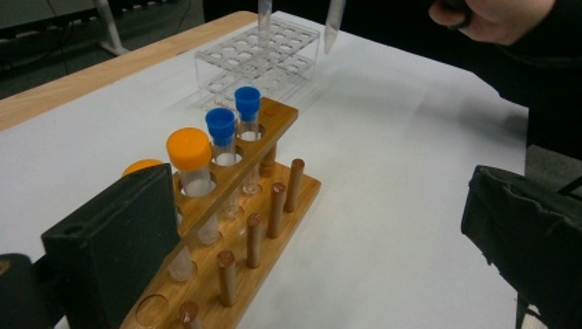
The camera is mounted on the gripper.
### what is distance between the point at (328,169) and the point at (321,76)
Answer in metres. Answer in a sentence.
The distance of the point at (328,169) from the point at (321,76) is about 0.204 metres.

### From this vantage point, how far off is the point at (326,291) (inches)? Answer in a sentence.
The estimated depth of the point at (326,291) from the camera is 9.0 inches.

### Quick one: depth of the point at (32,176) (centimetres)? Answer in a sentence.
In this image, the depth of the point at (32,176) is roughly 27.8 centimetres.

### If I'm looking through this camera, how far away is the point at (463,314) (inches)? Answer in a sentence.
The camera is separated from the point at (463,314) by 8.8 inches.

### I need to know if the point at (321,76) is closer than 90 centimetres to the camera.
yes

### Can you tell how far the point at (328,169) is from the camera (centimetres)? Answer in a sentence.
Measured from the camera, the point at (328,169) is 32.1 centimetres away.

